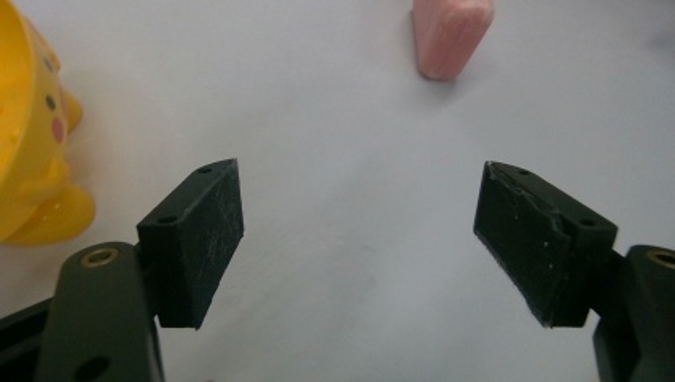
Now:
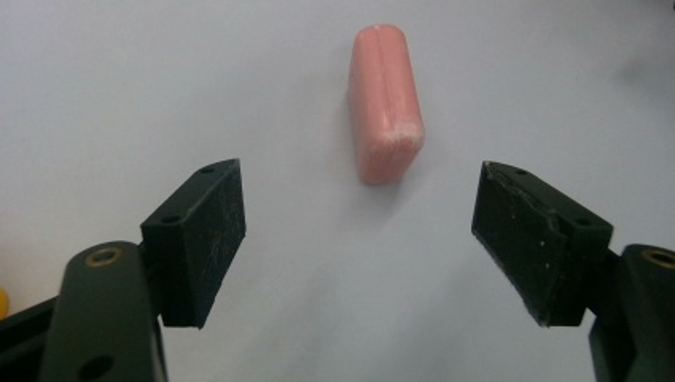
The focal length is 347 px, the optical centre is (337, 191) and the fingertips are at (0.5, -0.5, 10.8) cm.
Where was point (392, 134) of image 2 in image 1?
[467, 3]
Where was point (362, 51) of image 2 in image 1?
out of view
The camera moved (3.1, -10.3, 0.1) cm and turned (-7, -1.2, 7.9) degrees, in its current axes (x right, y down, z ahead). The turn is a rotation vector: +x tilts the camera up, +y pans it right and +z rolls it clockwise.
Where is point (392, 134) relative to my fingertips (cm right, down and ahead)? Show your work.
Same point in image 1: (467, 3)
Lens distortion: small
With the camera's turn undone = (467, 3) rotated by (7, 1.2, -7.9) degrees = (454, -77)
Disparity in y = -77 - 134 = -211 px
Pixels from centre = -77 - 191 = -268 px
Depth = (focal length * move down - pixels from centre * move ahead) / disparity = (347 * (-10.3) - (-268) * 0.1) / (-211) = (-3574.1 - (-26.8)) / (-211) = -3547.3 / (-211) = 16.8 cm
Right of the camera = (x - centre x) * depth / focal length = (392 - 337) * 16.8 / 347 = 2.7 cm
Down from the camera = (y - centre y) * depth / focal length = (134 - 191) * 16.8 / 347 = -2.8 cm
Offset = (right, down, depth) - fingertips = (2.7, -2.8, 16.8) - (0.5, -0.5, 10.8) = (2.2, -2.3, 6.0) cm
Would closing now pinch that exact spot? no
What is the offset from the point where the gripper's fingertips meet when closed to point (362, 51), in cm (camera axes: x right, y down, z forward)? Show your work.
Same point in image 1: out of view, so can't triangulate
Estimated depth ~ 18.9 cm
Right of the camera = (x - centre x) * depth / focal length = (362 - 337) * 18.9 / 347 = 1.4 cm
Down from the camera = (y - centre y) * depth / focal length = (51 - 191) * 18.9 / 347 = -7.6 cm
Offset = (right, down, depth) - fingertips = (1.4, -7.6, 18.9) - (0.5, -0.5, 10.8) = (0.9, -7.1, 8.1) cm
Would closing now pinch that exact spot? no
